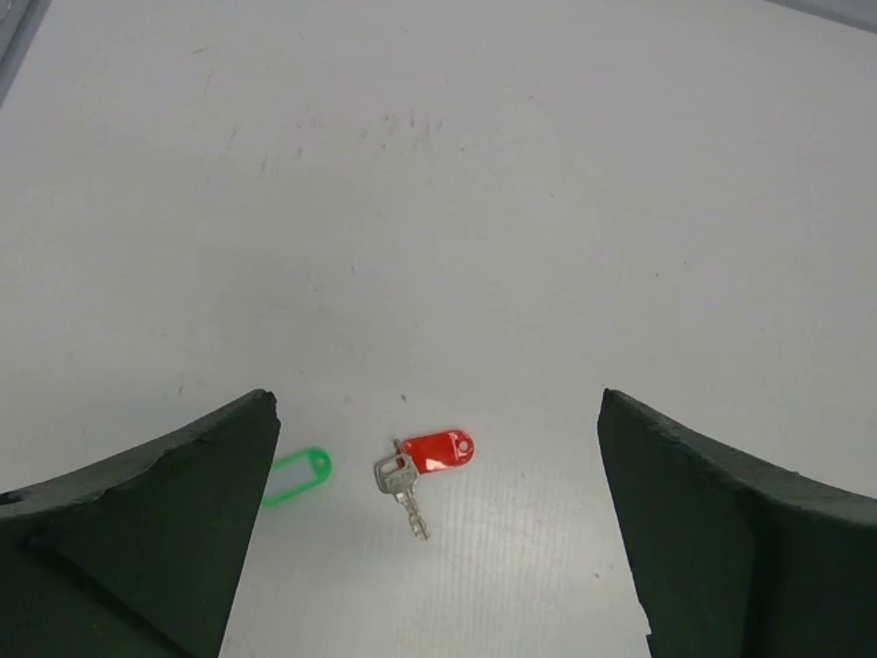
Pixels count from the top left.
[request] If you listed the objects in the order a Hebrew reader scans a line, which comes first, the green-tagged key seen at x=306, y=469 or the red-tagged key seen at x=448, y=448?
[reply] The red-tagged key
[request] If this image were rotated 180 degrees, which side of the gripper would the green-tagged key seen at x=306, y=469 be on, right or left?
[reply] Right
